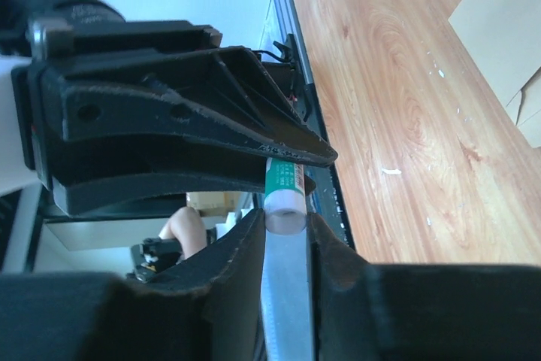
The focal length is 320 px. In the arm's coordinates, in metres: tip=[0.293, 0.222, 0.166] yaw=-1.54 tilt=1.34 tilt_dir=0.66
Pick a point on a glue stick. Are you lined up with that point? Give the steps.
Glue stick: pixel (284, 201)
Going straight down, the gripper lands at: (516, 207)
Gap right in the picture ≈ 0.009 m (as if seen from straight overhead; perspective puts the point's pixel left of the landing spot)
Gap up in the picture ≈ 0.008 m
Picture right, in the arm's axes = (cos(yaw), sin(yaw)) = (cos(-1.54), sin(-1.54)) = (0.031, -1.000)
Picture up, in the arm's axes = (-sin(yaw), cos(yaw)) = (1.000, 0.031)
Move = gap right × picture right + gap up × picture up = 0.009 × (0.031, -1.000) + 0.008 × (1.000, 0.031) = (0.008, -0.009) m
New position = tip + move = (0.293, 0.222) + (0.008, -0.009) = (0.301, 0.213) m
Length of the move = √(0.008² + (-0.009)²) = 0.012 m
Lined up (within 0.02 m)? 0.012 < 0.02, so yes
